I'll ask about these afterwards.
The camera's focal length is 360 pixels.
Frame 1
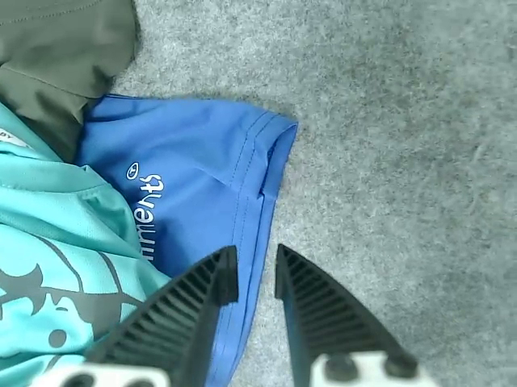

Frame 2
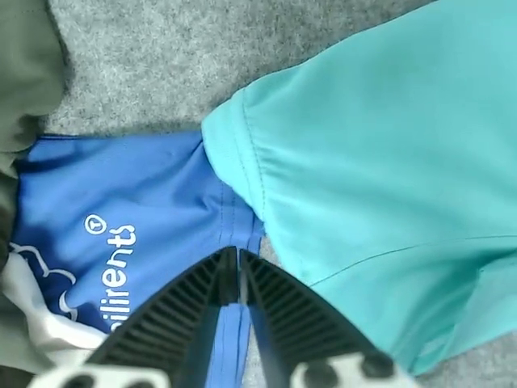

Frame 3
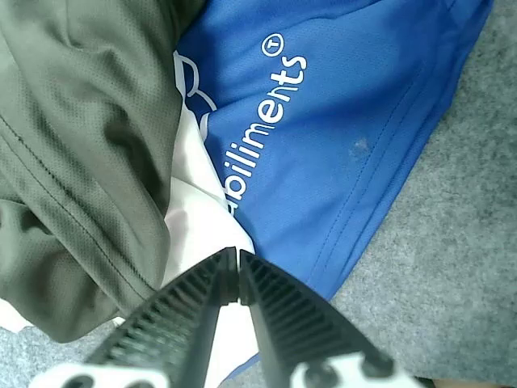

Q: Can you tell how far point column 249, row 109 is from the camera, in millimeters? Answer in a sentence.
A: In this image, the depth of point column 249, row 109 is roughly 196 millimetres.
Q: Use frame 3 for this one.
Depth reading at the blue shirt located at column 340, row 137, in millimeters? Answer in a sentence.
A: Relative to the camera, the blue shirt located at column 340, row 137 sits at a depth of 201 millimetres.
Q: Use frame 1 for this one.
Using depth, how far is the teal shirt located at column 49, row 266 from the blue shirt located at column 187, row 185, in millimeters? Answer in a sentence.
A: A straight line from the teal shirt located at column 49, row 266 to the blue shirt located at column 187, row 185 would be 90 millimetres long.
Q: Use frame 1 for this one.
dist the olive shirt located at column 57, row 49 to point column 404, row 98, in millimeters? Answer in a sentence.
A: The distance from the olive shirt located at column 57, row 49 to point column 404, row 98 is 227 millimetres.
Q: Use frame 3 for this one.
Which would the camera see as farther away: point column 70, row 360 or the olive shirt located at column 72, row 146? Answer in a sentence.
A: Of point column 70, row 360 and the olive shirt located at column 72, row 146, the one sitting further away is point column 70, row 360.
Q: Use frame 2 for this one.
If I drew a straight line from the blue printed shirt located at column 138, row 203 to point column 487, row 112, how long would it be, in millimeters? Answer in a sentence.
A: In the real scene, the blue printed shirt located at column 138, row 203 and point column 487, row 112 are separated by 195 millimetres, point to point.
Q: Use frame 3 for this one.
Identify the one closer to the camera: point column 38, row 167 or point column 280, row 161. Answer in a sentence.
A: Between point column 38, row 167 and point column 280, row 161, the one more in the foreground is point column 38, row 167.
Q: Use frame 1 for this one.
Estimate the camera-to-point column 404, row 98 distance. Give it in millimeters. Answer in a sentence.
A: The camera sees point column 404, row 98 at a depth of 233 millimetres.
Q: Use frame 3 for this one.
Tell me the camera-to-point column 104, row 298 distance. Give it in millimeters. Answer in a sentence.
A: The camera sees point column 104, row 298 at a depth of 206 millimetres.
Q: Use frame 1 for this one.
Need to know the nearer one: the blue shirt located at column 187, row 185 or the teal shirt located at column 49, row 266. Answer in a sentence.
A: Measured from the camera, the closer of the blue shirt located at column 187, row 185 and the teal shirt located at column 49, row 266 is the teal shirt.
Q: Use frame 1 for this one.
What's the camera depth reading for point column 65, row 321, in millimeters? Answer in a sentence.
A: Point column 65, row 321 lies at roughly 202 millimetres from the camera.
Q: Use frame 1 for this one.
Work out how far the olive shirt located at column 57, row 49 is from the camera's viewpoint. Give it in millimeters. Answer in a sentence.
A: The olive shirt located at column 57, row 49 has a depth from the camera of 239 millimetres.
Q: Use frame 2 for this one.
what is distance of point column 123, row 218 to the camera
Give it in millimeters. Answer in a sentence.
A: Seen from the camera, point column 123, row 218 lies at a depth of 207 millimetres.
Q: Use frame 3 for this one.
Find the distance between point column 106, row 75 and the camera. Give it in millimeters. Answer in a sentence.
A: The camera sees point column 106, row 75 at a depth of 156 millimetres.
